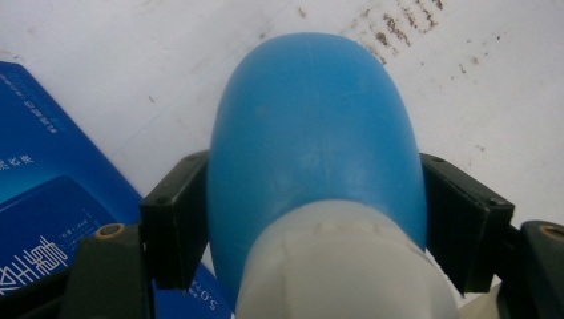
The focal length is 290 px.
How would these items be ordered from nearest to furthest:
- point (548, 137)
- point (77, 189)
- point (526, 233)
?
point (526, 233) < point (77, 189) < point (548, 137)

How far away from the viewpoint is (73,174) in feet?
0.596

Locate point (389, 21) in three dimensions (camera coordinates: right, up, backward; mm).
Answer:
(76, 98, -204)

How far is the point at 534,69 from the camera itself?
0.215 meters

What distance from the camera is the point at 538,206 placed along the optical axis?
24.0 cm

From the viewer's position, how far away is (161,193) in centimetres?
7.4

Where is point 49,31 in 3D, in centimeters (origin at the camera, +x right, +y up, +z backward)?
(-16.3, 9.0, -20.1)

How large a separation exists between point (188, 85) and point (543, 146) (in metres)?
0.281

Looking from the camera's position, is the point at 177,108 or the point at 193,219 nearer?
the point at 193,219

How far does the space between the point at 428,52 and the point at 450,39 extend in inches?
0.69

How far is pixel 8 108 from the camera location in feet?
0.561

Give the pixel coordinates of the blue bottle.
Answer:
(313,140)

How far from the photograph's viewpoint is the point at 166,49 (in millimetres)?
205

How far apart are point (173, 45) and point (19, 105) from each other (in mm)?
102

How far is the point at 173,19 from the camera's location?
20.1cm

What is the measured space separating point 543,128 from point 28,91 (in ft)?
1.242

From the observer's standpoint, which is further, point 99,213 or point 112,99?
point 112,99

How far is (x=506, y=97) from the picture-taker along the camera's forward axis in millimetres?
219
